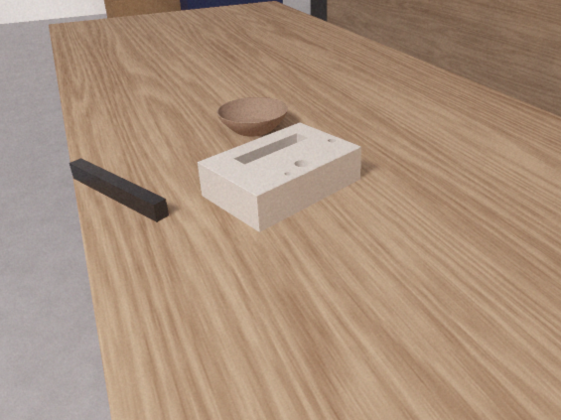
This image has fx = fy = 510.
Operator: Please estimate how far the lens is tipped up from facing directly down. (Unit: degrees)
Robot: Roughly 58°.
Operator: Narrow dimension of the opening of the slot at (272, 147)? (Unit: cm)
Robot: Roughly 1.6 centimeters.
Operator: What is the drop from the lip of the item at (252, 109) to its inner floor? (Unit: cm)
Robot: Roughly 2.1 centimeters.
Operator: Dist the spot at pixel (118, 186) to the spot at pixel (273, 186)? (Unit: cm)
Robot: Roughly 14.2 centimeters.
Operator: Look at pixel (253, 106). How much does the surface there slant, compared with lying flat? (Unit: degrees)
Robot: Roughly 54°.
